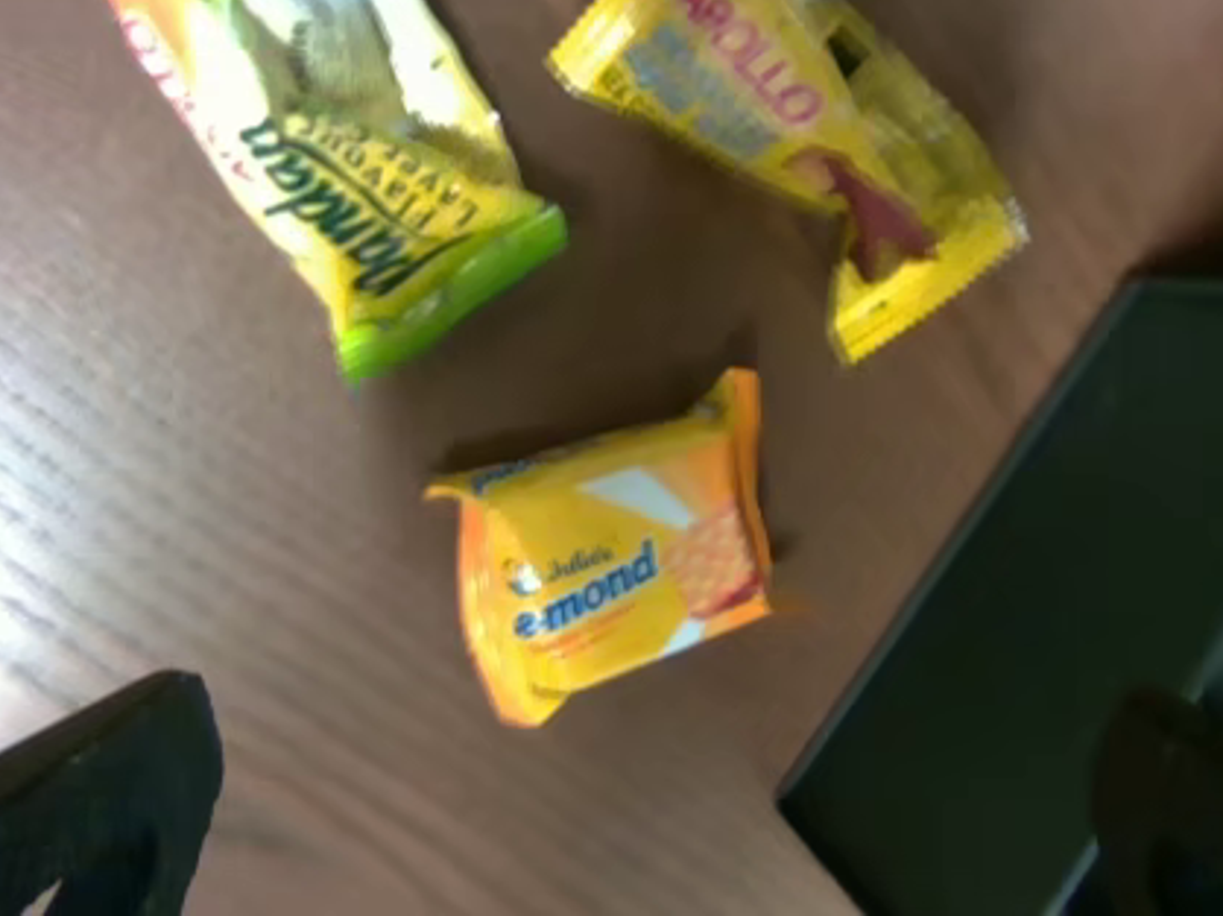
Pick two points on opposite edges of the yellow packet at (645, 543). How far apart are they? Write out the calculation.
Real span ≈ 6.9 cm
Edges: (461, 612), (757, 502)
Apparent span = √((757 − 461)² + (612 − 502)²) = 316 px
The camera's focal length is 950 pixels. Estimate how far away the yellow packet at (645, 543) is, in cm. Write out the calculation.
Depth = focal length × real span ÷ apparent span = 950 × 6.9 ÷ 316 = 20.7 cm
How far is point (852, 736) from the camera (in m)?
0.250
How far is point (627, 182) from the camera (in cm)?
21.6
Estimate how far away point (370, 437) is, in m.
0.204
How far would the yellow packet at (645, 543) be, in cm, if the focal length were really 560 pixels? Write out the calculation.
Depth = focal length × real span ÷ apparent span = 560 × 6.9 ÷ 316 = 12.2 cm
